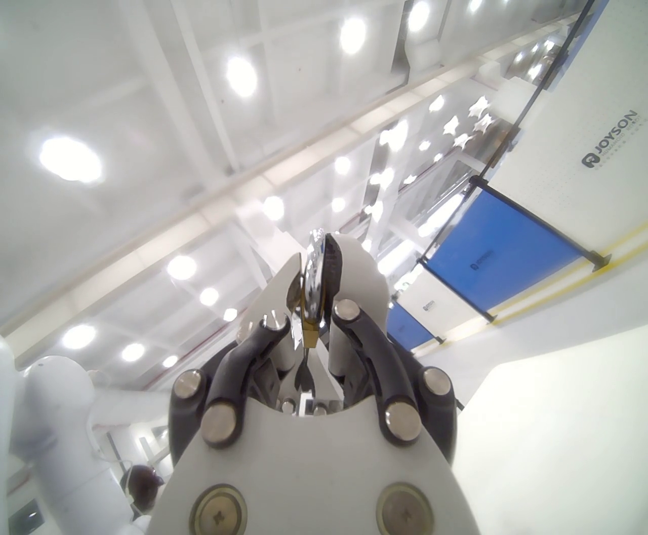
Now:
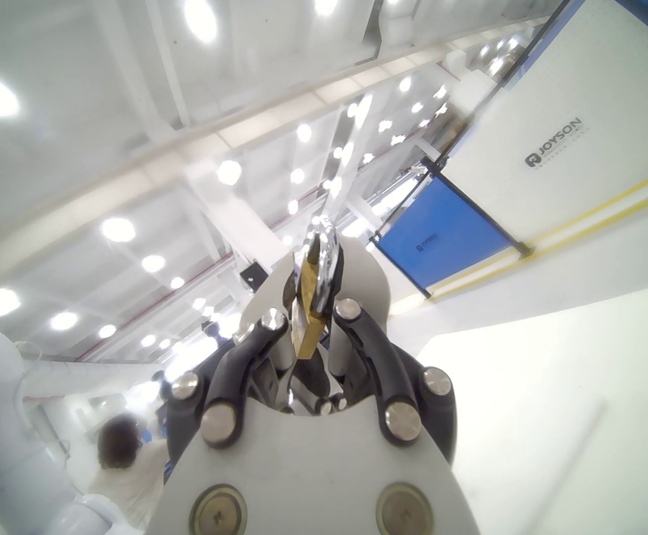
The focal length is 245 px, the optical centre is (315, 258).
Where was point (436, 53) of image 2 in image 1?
[468, 69]
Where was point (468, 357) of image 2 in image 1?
[538, 391]
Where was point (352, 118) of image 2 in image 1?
[386, 145]
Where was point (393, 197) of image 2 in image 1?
[440, 216]
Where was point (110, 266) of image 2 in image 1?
[174, 300]
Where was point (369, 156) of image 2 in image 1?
[411, 177]
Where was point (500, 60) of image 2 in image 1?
[538, 63]
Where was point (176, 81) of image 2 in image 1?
[225, 134]
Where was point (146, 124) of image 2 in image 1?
[202, 174]
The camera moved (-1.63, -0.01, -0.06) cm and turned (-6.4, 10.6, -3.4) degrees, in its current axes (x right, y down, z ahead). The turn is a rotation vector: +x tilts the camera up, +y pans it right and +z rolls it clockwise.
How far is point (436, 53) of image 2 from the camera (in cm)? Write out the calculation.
In image 1: (468, 69)
Lens distortion: too large to triangulate
Depth by eye: about 377.9 cm
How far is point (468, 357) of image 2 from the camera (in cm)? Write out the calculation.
In image 1: (538, 391)
Lens distortion: too large to triangulate
Depth by eye: about 48.2 cm
